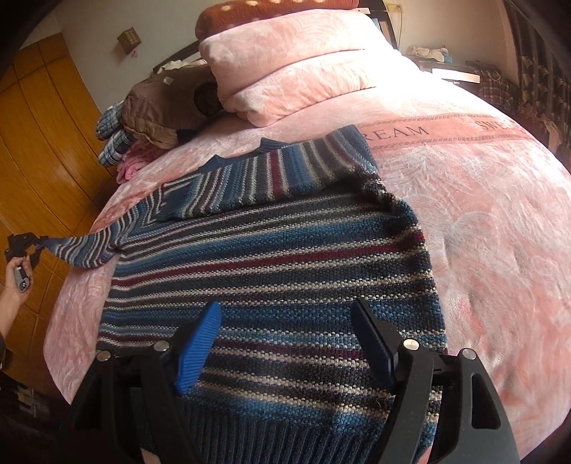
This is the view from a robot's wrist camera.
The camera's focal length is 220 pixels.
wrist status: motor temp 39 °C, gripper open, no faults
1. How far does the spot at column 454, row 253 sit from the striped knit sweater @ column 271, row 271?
8.3 inches
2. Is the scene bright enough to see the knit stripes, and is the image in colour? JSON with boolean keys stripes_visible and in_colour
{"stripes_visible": true, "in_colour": true}
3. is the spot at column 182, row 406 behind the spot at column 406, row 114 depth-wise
no
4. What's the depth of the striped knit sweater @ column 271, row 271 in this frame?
9.6 inches
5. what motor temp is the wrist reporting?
39 °C
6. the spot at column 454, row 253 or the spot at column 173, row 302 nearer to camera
the spot at column 454, row 253
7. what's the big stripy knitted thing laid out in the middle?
a striped knit sweater
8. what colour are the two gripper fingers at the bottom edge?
The gripper fingers are black.
